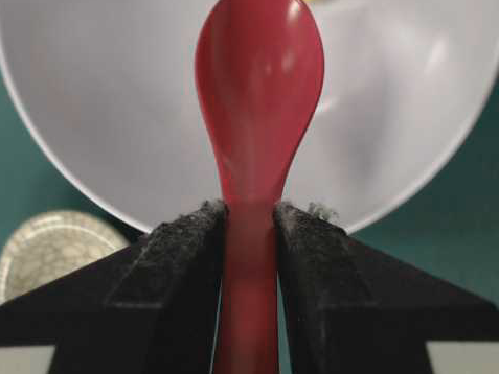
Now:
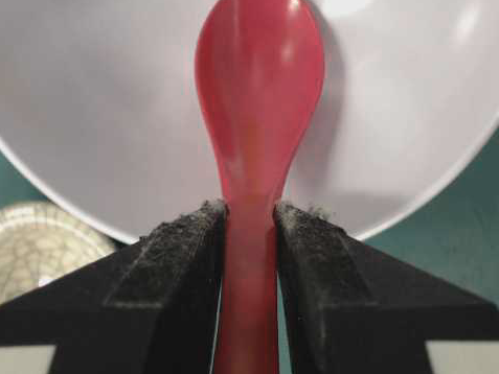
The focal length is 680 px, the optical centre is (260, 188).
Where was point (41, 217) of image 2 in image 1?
[69, 224]
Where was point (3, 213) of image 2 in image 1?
[36, 220]
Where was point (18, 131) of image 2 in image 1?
[59, 138]
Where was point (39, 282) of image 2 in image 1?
hidden
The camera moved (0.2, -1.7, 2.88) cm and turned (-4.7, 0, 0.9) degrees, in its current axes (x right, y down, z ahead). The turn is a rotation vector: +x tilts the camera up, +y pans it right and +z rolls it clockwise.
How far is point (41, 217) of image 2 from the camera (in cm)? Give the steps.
Match in image 1: (69, 224)
Lens distortion: small
With the camera's turn undone = (69, 224) rotated by (4.7, 0, -0.9) degrees = (69, 171)
Parallax in y = 171 - 217 = -46 px
Pixels from centre = 171 - 188 = -17 px
Depth = (focal length * move down - pixels from centre * move ahead) / parallax = (680 * (-1.7) - (-17) * 2.88) / (-46) = (-1156 - (-48.96)) / (-46) = -1107.04 / (-46) = 24.1 cm
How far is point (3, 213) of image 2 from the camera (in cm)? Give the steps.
Match in image 1: (36, 220)
Lens distortion: small
With the camera's turn undone = (36, 220) rotated by (4.7, 0, -0.9) degrees = (36, 168)
Parallax in y = 168 - 213 = -45 px
Pixels from centre = 168 - 188 = -20 px
Depth = (focal length * move down - pixels from centre * move ahead) / parallax = (680 * (-1.7) - (-20) * 2.88) / (-45) = (-1156 - (-57.6)) / (-45) = -1098.4 / (-45) = 24.4 cm
